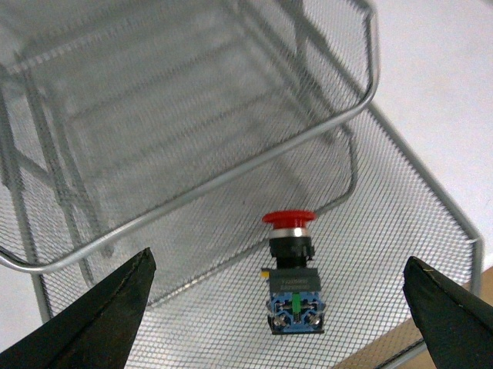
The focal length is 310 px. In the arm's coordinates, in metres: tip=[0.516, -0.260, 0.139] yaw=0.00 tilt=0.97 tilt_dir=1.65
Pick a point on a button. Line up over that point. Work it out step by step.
Button: at (293, 286)
Spot straight below the gripper: (273, 292)
Offset right in the picture: about 0.013 m
Offset up in the picture: about 0.004 m
Picture right, in the arm's axes = (cos(yaw), sin(yaw)) = (cos(0.00), sin(0.00)) = (1.000, 0.000)
Picture up, in the arm's axes = (-sin(yaw), cos(yaw)) = (0.000, 1.000)
Move = offset right * picture right + offset up * picture up = 0.013 * (1.000, 0.000) + 0.004 * (0.000, 1.000) = (0.013, 0.004) m
Target = tip + move = (0.516, -0.260) + (0.013, 0.004) = (0.529, -0.256) m
Length of the move = sqrt(0.013^2 + 0.004^2) = 0.014 m
Lined up before moving (within 0.02 m)? 0.014 < 0.02, so yes
